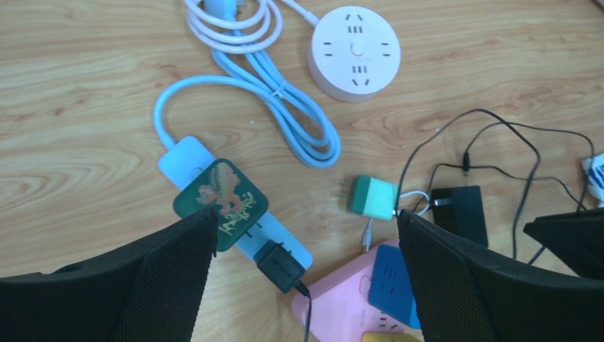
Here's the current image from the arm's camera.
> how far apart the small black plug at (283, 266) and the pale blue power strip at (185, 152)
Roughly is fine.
14 centimeters
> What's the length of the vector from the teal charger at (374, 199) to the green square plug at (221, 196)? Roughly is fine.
16 centimeters
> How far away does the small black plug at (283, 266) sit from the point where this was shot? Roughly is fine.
25 centimeters
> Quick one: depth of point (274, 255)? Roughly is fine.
25 centimeters
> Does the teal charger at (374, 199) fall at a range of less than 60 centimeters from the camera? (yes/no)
Yes
